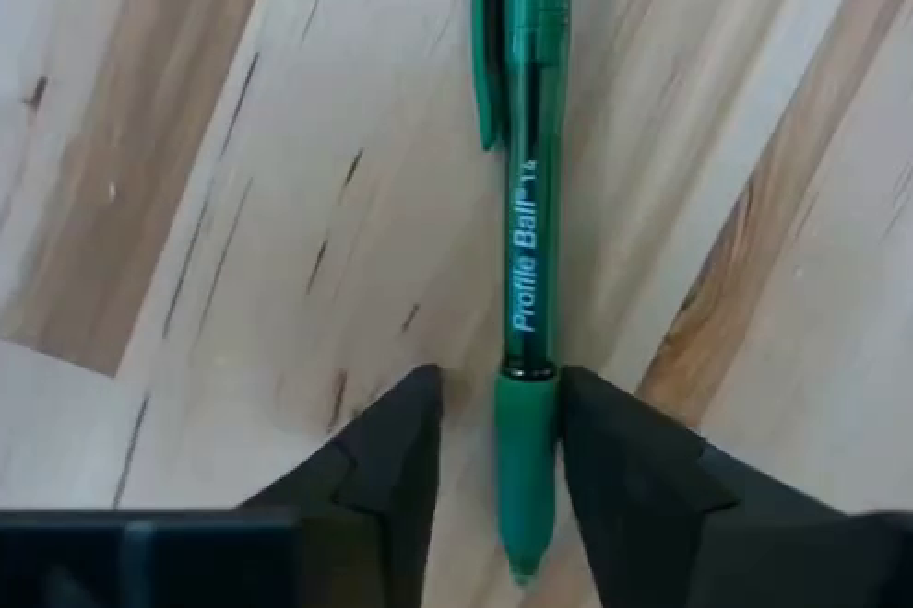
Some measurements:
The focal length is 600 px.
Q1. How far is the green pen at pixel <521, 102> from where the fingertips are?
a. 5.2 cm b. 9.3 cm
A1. a

